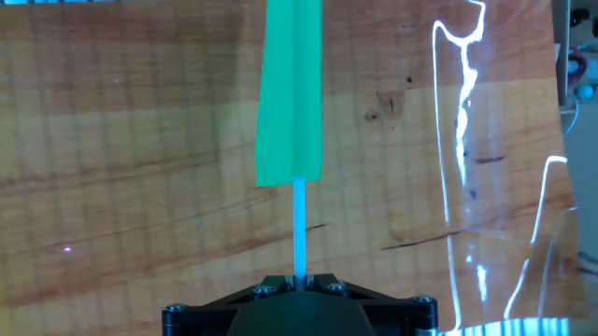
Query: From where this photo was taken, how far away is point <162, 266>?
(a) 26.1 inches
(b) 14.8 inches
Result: (a) 26.1 inches
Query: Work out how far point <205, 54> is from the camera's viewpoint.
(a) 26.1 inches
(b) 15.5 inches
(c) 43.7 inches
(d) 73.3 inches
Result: (a) 26.1 inches
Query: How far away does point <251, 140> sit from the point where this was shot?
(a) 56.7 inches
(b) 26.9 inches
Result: (b) 26.9 inches
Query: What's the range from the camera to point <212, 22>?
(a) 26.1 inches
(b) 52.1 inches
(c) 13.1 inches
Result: (a) 26.1 inches
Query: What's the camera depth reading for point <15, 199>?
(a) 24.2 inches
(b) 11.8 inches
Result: (a) 24.2 inches
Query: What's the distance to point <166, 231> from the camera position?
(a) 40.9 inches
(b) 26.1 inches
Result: (b) 26.1 inches
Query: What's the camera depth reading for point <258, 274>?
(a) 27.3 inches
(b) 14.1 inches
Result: (a) 27.3 inches
